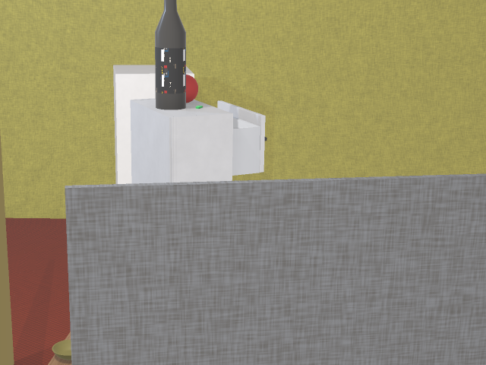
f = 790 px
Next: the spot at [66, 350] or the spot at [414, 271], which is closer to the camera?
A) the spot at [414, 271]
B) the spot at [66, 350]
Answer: A) the spot at [414, 271]
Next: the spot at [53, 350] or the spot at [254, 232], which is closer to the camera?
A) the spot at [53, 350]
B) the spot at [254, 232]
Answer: B) the spot at [254, 232]
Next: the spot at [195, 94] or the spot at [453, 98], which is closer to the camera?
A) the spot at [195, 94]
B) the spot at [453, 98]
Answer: A) the spot at [195, 94]
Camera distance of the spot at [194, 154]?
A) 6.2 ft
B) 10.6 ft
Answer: A) 6.2 ft
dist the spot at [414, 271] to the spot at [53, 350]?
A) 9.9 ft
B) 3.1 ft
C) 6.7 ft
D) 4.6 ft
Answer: B) 3.1 ft
